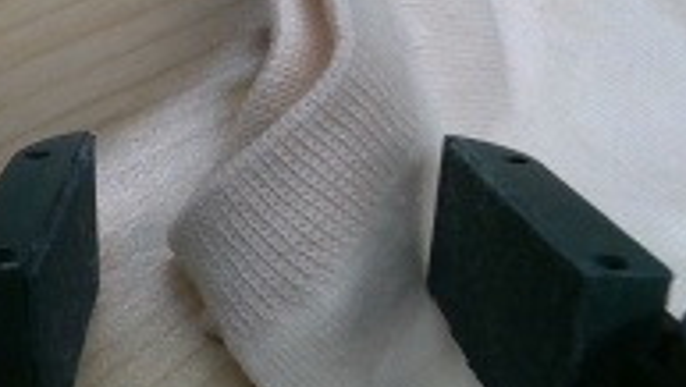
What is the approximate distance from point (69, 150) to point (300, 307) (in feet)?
0.10

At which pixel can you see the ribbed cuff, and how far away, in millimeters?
(328, 168), 89 millimeters

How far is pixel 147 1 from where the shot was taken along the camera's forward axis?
0.424ft

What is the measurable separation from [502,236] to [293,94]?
0.03m

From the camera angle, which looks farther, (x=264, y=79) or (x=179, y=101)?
(x=179, y=101)

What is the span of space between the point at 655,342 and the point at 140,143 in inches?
2.94

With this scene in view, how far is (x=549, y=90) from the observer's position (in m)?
0.12

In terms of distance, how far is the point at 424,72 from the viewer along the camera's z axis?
107mm

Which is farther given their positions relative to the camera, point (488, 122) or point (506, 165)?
point (488, 122)

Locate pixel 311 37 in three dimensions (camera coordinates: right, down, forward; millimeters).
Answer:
(-4, -19, 95)

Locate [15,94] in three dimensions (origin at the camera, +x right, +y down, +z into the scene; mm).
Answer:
(-52, -16, 115)

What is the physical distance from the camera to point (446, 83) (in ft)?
0.36

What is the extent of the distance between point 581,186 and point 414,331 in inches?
1.36

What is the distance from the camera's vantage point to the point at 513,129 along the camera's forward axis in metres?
0.12

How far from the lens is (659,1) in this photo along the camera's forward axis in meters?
0.14

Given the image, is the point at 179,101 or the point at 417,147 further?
the point at 179,101

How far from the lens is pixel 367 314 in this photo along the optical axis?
3.66 inches

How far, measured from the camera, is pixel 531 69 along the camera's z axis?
0.406 ft
